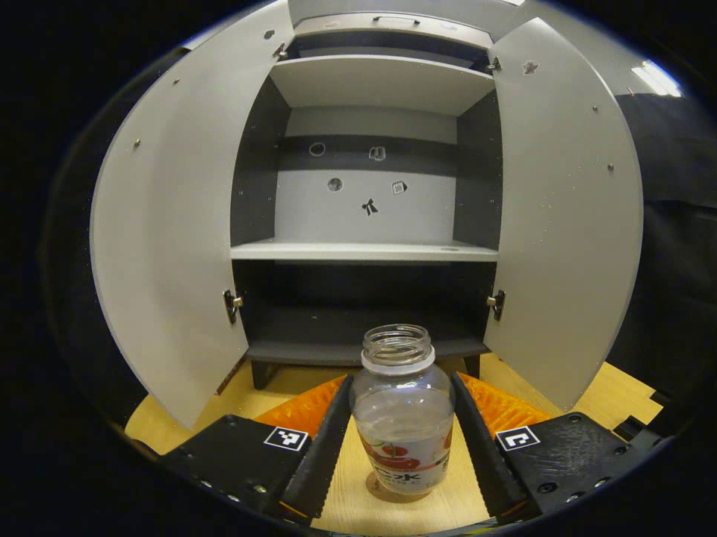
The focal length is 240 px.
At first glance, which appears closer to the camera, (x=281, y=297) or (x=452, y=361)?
(x=452, y=361)

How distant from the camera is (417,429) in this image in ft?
0.306

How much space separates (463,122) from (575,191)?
0.456 meters

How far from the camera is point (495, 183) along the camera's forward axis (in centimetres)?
36.5

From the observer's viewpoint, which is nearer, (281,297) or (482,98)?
(482,98)

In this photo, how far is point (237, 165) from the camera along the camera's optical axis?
32.1cm

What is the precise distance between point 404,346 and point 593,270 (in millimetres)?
231

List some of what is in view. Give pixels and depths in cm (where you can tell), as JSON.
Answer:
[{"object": "clear bottle", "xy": [402, 418]}, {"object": "wooden tabletop", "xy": [252, 396], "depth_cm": 39.3}]

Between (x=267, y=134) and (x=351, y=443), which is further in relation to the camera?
(x=267, y=134)

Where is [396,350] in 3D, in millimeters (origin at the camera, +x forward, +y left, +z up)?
(109, -17, -45)

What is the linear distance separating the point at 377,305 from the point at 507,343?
345 millimetres

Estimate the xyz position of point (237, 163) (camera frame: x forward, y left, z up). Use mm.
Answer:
(318, 206, 189)

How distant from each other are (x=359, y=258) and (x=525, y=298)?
25.3 cm

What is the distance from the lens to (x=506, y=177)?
32.0 centimetres

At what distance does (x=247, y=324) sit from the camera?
393 millimetres

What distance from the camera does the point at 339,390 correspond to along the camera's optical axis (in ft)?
0.406

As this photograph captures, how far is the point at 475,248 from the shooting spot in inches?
15.87

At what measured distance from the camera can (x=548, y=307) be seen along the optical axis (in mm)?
230
